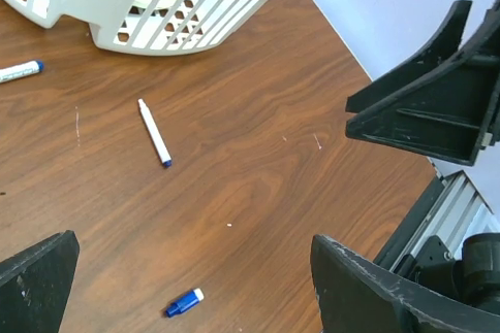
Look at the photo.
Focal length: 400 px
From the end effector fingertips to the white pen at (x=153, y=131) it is 312mm.
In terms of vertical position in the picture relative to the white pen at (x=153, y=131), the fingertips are further down.
